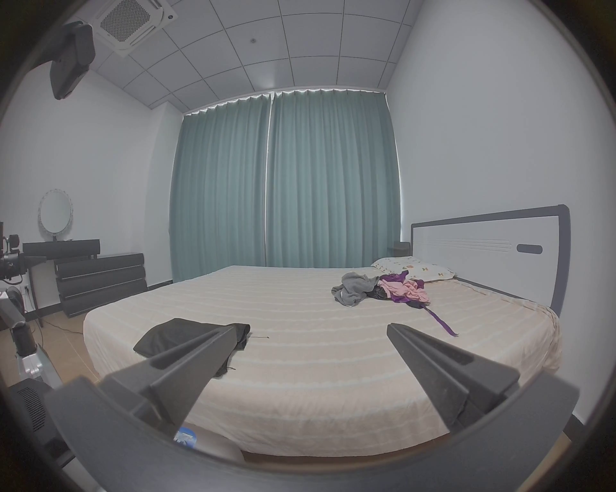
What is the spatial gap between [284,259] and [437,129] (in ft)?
6.79

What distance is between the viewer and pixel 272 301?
2.509 feet

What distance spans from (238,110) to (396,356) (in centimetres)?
309.1

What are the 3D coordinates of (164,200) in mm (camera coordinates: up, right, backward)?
(683, -2162, -1993)

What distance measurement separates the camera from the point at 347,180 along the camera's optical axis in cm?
191.7

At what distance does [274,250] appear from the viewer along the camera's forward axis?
2.03 metres

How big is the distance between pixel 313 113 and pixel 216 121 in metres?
1.48

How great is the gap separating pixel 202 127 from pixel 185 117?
23.77 inches

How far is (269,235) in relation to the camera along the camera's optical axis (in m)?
2.02

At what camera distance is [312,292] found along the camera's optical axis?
0.90 meters

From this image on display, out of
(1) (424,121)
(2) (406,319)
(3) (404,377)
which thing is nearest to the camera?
(3) (404,377)

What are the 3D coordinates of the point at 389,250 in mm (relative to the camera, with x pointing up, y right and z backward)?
(-48, 1030, -1958)

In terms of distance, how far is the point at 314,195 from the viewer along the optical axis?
6.421 feet

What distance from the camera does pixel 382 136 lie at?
1.84m

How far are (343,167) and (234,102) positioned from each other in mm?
2021

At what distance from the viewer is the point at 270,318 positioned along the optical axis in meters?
0.59

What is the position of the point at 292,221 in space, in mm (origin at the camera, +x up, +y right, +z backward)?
(301, -182, -1995)

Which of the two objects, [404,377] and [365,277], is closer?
[404,377]

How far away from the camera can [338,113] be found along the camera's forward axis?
1866mm

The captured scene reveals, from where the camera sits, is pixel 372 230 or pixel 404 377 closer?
pixel 404 377

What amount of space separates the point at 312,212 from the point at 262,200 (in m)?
0.64

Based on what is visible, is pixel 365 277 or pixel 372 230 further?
pixel 372 230

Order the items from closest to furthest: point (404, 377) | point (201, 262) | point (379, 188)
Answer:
point (404, 377) → point (379, 188) → point (201, 262)
